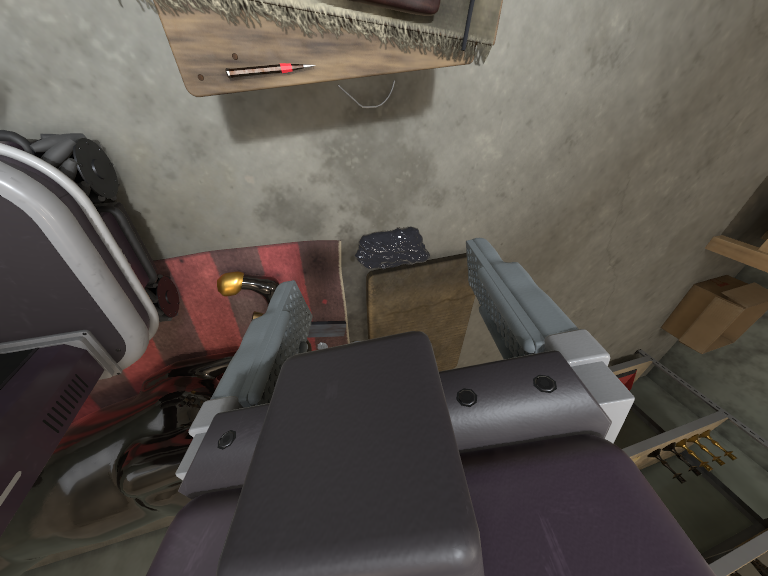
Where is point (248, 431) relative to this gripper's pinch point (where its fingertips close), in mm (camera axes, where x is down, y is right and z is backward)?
(41, -34, 87)

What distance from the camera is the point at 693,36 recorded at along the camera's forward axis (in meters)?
0.800

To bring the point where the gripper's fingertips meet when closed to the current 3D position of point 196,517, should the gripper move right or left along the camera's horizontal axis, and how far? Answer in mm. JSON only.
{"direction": "left", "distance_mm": 38}

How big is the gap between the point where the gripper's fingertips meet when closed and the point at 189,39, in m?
0.420

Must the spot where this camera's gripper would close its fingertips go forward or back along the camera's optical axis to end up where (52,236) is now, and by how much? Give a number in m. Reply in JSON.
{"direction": "forward", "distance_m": 0.274}

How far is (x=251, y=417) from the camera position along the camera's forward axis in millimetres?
74

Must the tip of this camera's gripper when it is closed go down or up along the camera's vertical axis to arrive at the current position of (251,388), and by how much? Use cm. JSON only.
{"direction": "down", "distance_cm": 3.9}

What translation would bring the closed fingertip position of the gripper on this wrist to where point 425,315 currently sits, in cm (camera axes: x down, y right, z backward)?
(11.1, 16.3, -92.5)

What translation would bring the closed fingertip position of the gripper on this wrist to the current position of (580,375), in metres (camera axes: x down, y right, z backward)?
(0.027, 0.052, 0.085)

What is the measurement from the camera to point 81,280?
47.9cm

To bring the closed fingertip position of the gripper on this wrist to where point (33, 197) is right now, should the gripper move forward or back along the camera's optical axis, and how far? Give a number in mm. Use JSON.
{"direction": "forward", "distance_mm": 246}

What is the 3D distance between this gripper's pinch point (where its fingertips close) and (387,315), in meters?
0.872

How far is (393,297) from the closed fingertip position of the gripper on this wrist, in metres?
0.826

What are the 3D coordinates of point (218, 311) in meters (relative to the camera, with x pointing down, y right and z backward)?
(0.073, -0.512, -0.857)

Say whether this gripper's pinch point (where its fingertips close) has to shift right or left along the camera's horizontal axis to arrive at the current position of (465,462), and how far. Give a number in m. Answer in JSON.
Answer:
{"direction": "right", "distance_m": 0.016}

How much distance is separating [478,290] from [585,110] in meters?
1.040

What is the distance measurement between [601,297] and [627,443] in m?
1.227

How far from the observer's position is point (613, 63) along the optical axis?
777mm

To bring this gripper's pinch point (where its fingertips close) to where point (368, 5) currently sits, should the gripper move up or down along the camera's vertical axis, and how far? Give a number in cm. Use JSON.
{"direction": "up", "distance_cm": 35.0}

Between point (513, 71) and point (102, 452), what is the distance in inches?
57.70
